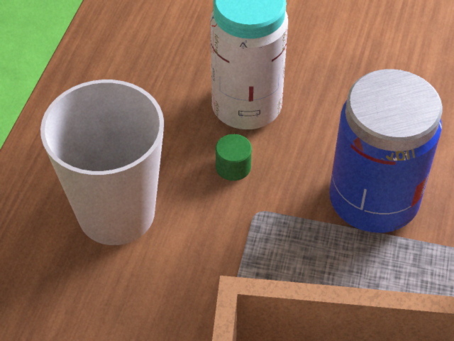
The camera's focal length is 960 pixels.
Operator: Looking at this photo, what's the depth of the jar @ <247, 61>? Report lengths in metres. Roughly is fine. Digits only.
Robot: 0.74
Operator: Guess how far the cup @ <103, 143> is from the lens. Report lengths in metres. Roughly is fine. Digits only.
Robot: 0.74
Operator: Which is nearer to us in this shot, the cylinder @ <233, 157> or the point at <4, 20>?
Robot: cylinder @ <233, 157>
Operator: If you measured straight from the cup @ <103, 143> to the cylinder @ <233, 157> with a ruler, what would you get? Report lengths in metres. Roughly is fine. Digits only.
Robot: 0.10
